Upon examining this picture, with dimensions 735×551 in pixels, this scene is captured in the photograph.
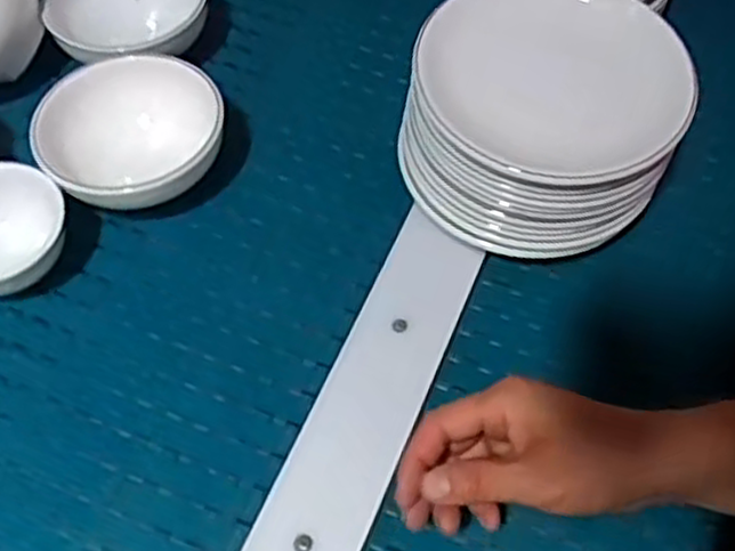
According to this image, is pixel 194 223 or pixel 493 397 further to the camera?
pixel 194 223

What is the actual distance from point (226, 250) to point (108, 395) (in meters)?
0.11

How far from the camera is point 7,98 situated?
1.991 feet

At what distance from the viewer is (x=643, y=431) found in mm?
370

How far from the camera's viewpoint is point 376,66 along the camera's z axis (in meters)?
0.63

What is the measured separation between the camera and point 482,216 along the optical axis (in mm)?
503

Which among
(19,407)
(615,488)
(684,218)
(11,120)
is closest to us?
(615,488)

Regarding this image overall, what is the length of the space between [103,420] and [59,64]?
26.8 cm

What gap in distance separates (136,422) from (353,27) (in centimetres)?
34.7

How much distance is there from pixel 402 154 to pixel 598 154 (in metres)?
0.13

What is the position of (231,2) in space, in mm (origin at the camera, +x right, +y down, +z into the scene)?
(-107, -217, 661)

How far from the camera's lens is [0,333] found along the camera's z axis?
51.9 cm

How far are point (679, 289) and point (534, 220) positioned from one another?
114 millimetres

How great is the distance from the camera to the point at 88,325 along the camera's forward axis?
521 mm

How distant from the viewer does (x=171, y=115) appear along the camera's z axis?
1.870 ft

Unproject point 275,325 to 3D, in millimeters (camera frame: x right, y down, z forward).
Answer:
(-55, 30, 516)

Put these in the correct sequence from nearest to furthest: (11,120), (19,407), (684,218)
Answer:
1. (19,407)
2. (684,218)
3. (11,120)

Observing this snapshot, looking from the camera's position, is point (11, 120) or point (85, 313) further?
point (11, 120)

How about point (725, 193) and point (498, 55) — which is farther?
point (725, 193)

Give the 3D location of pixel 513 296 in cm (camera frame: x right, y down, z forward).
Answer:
(9.2, 1.2, 52.2)

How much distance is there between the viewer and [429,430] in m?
0.40

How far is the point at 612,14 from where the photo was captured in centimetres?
51.1

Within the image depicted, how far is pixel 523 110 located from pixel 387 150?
0.13 meters
